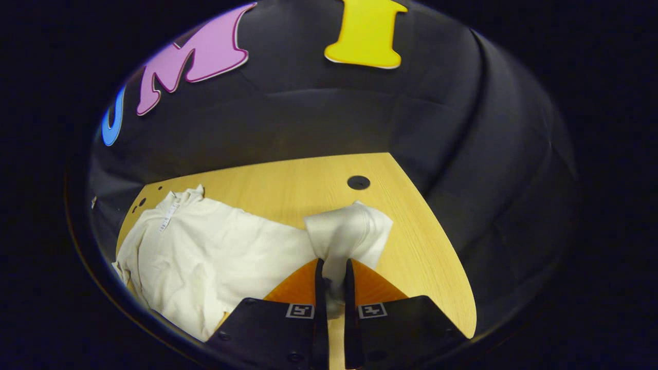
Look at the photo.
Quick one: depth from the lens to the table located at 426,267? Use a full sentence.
The camera sees the table located at 426,267 at a depth of 8.1 inches.
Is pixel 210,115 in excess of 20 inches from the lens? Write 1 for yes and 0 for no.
0
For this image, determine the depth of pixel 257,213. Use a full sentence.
Measured from the camera, pixel 257,213 is 12.7 inches away.
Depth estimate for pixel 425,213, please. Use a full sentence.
The camera depth at pixel 425,213 is 11.7 inches.
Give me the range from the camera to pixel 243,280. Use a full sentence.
Measured from the camera, pixel 243,280 is 8.1 inches away.
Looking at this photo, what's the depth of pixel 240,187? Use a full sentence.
The depth of pixel 240,187 is 15.4 inches.
